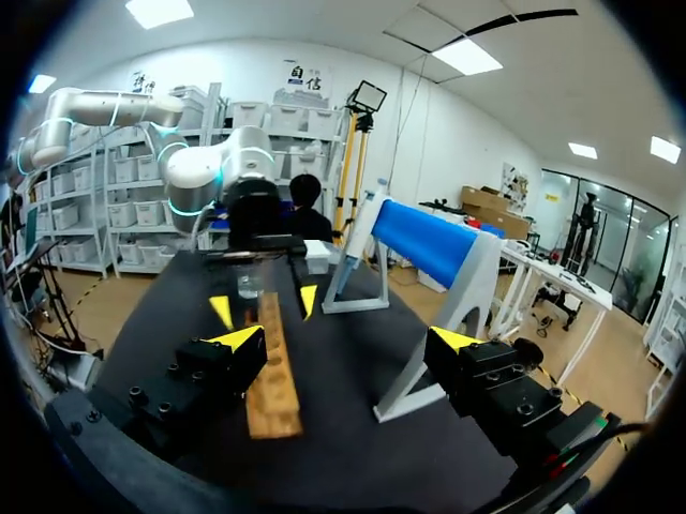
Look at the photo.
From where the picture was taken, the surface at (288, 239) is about 11.4 in away.
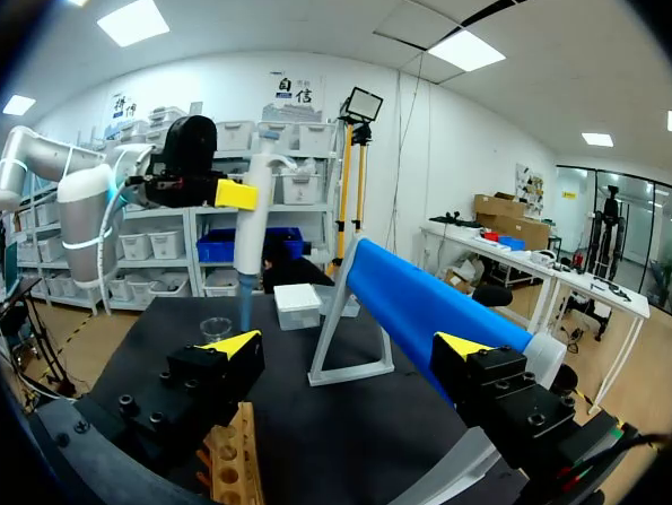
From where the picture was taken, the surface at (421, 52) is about 65.7 in away.
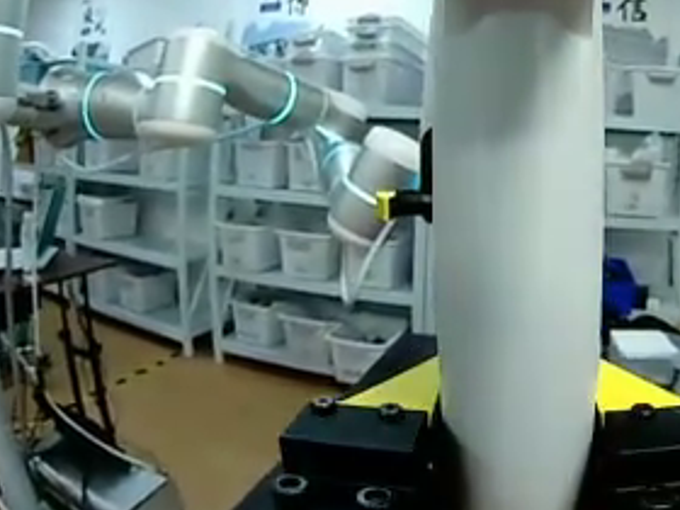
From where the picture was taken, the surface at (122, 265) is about 130.1 in away.
